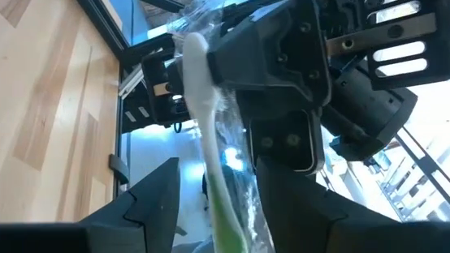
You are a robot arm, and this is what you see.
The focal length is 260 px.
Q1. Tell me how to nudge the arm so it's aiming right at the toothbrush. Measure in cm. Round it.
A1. Left by 1cm, up by 3cm.

